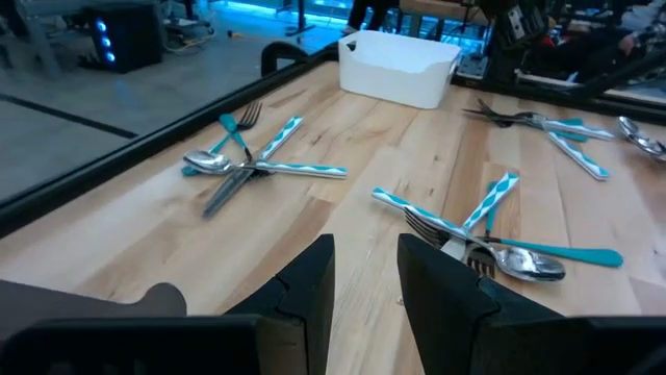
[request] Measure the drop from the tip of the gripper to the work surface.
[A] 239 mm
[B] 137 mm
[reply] [B] 137 mm
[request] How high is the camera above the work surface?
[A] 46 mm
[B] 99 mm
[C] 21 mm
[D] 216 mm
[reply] [D] 216 mm
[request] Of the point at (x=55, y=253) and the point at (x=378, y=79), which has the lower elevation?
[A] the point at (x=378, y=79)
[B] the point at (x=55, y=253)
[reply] [B] the point at (x=55, y=253)
